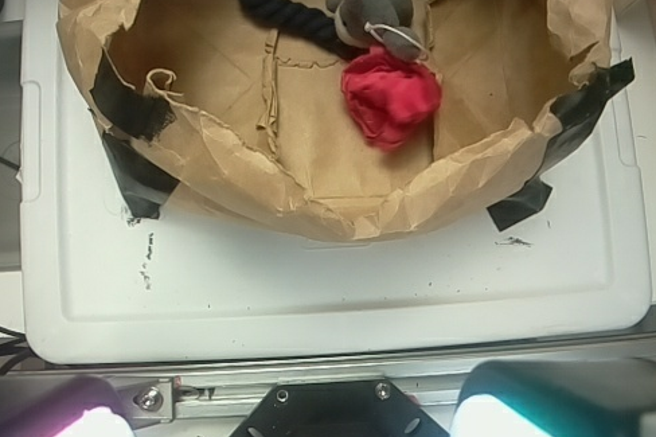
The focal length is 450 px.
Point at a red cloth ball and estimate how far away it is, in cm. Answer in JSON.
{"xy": [393, 93], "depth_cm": 24.9}
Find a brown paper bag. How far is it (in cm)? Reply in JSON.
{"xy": [237, 106], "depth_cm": 28.8}
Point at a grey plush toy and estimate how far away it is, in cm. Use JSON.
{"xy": [371, 6], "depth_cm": 24.1}
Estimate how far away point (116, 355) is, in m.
0.283
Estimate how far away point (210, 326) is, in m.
0.281
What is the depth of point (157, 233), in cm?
28.8
